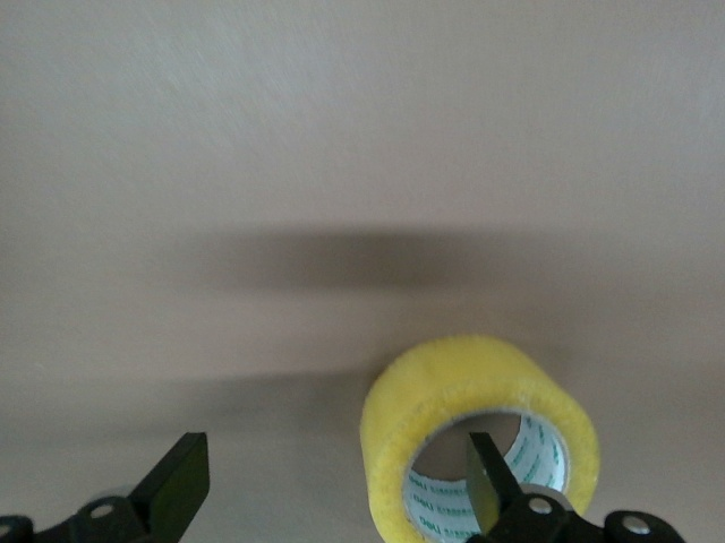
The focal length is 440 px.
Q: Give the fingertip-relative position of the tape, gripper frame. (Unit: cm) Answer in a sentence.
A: Relative to the jaws and in their own frame, the tape is 5 centimetres to the right, 2 centimetres up and 2 centimetres forward.
